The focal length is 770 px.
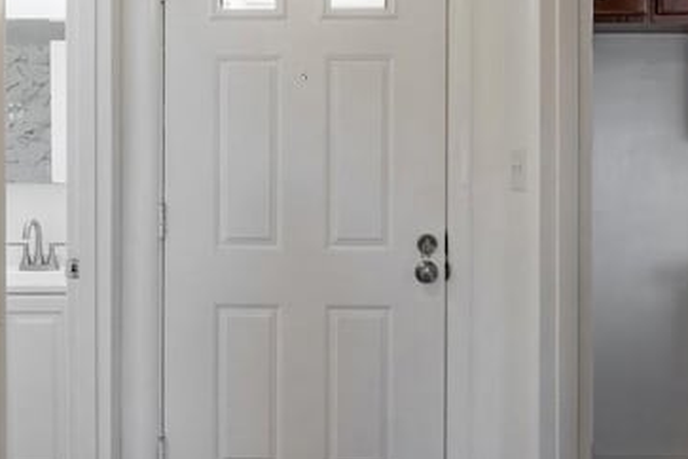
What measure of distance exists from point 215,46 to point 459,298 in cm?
118

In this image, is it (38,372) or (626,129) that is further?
(626,129)

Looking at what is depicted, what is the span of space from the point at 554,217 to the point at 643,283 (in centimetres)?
137

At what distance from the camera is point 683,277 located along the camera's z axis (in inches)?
131

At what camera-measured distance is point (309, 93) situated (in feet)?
8.48

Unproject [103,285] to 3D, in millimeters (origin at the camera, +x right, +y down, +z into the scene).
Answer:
(-776, 180, 2458)

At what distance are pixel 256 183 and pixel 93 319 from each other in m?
0.69

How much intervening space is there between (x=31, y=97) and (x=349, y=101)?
1.37m

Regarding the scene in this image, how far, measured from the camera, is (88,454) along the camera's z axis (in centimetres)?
247

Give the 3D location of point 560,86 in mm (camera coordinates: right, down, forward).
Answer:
(586, -391, 2143)

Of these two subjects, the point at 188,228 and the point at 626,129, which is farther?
the point at 626,129

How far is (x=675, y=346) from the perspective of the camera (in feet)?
11.0

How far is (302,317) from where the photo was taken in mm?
2634

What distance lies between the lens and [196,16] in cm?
256

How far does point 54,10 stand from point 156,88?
84 centimetres

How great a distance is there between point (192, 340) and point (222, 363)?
0.42 ft

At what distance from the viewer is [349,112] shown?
2.60 meters

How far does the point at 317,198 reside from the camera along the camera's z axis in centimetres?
261

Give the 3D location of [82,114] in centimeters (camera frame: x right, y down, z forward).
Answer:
(-84, -37, 241)

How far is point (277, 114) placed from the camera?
2.59 m

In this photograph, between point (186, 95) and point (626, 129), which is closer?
point (186, 95)
